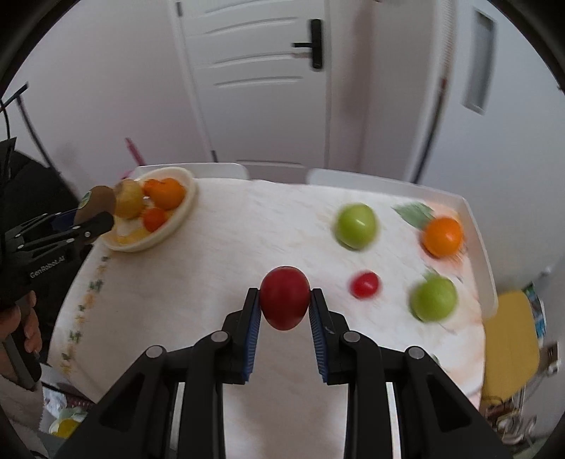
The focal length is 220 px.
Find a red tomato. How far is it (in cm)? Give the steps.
Position in the image: (285, 289)
Edge pixels: (259, 298), (309, 298)
Apparent span = 309 − 259 = 50 px
Actual span ≈ 2.5 cm
Distance from the camera = focal length × actual span ÷ apparent span = 220 × 2.5 ÷ 50 = 11.0 cm
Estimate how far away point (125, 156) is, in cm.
71.4
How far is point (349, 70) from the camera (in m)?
0.745
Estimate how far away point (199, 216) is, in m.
0.316
